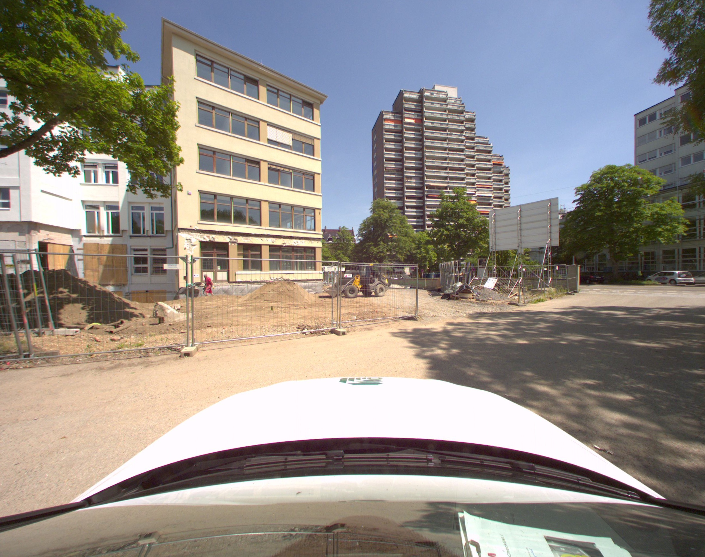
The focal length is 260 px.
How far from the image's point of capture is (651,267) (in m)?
35.2

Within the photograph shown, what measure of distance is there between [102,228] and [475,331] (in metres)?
33.1

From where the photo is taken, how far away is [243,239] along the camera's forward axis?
2416 cm

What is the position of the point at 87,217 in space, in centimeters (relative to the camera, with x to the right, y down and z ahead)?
(-2706, -586, 2643)

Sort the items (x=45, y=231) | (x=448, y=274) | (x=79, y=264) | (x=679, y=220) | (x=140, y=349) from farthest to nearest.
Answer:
(x=679, y=220), (x=79, y=264), (x=45, y=231), (x=448, y=274), (x=140, y=349)

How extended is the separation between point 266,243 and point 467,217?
68.9 ft

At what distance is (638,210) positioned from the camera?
2801 centimetres

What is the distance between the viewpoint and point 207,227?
22.4 m

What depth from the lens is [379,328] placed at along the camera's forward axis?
26.3ft

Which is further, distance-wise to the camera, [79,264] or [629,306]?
[79,264]

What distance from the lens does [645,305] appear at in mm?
11601

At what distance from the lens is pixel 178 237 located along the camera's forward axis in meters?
21.1

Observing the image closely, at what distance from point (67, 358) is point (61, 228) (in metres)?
28.3

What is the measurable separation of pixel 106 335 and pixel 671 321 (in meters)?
15.8

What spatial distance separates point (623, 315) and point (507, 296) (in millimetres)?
7897

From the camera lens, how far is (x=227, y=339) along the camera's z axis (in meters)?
5.82

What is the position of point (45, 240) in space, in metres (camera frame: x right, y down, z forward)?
(-26.20, -3.04, 22.13)

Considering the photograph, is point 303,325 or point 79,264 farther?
point 79,264

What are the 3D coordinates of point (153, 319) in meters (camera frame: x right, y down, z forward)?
(-7.60, 1.55, 9.82)

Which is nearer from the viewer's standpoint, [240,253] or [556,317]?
[556,317]

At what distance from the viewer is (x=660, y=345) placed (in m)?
5.39

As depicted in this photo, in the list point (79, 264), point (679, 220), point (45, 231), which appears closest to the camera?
point (45, 231)

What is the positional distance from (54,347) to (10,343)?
2.17 feet
